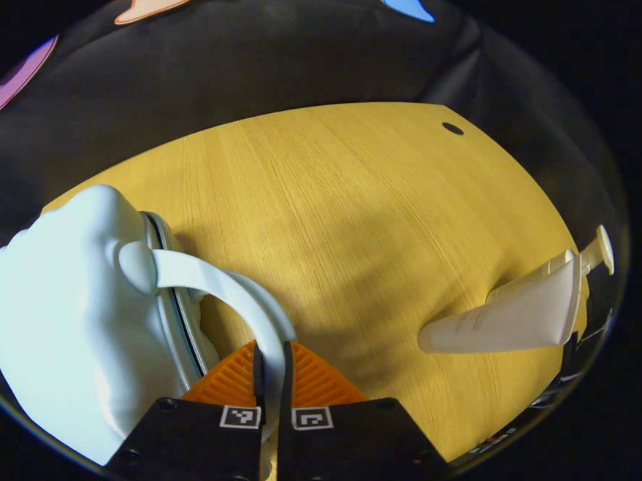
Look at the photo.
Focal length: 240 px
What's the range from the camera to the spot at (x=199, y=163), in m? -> 0.299 metres.
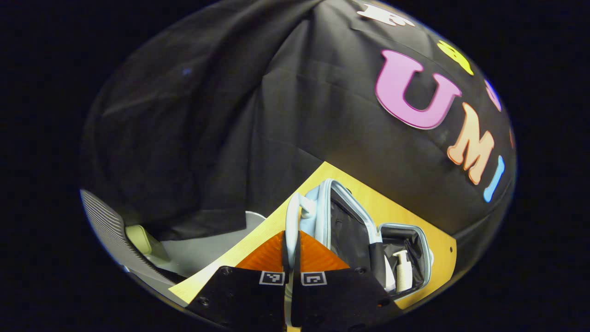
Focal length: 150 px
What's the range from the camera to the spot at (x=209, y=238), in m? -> 0.723 metres.
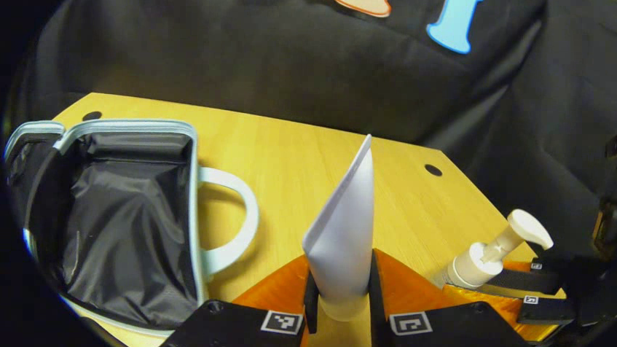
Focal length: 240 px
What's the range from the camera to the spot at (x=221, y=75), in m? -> 0.462 metres.
